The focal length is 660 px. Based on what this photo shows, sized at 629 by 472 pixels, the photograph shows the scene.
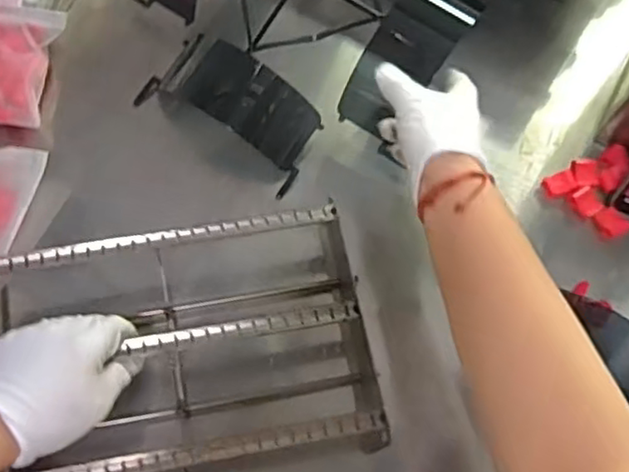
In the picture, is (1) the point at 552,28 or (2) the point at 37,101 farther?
(1) the point at 552,28

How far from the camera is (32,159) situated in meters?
0.586

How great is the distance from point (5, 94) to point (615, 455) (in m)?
0.586

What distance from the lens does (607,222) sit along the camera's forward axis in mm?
617

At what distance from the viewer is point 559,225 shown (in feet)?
2.939

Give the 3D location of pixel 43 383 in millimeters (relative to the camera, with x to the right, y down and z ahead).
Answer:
(-182, 99, 420)

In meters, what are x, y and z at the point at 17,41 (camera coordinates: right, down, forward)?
(-0.290, -0.188, 0.630)

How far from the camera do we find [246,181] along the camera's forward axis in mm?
629

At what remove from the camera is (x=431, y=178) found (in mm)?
479

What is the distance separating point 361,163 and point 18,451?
427mm

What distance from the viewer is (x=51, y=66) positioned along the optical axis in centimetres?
66.7

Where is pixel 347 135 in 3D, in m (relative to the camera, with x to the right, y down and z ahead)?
(0.031, -0.100, 0.680)

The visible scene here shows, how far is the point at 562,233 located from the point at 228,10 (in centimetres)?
53.6

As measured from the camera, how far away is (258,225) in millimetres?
544

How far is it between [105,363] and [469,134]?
318 mm

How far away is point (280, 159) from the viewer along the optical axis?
64.3 cm

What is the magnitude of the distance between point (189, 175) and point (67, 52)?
8.07 inches

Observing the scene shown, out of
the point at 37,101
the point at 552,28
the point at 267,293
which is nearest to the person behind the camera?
the point at 267,293

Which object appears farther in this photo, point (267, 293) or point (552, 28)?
point (552, 28)

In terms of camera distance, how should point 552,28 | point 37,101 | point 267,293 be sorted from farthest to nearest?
1. point 552,28
2. point 37,101
3. point 267,293

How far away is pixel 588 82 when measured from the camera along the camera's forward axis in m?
0.844

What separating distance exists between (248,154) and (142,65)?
15.0cm
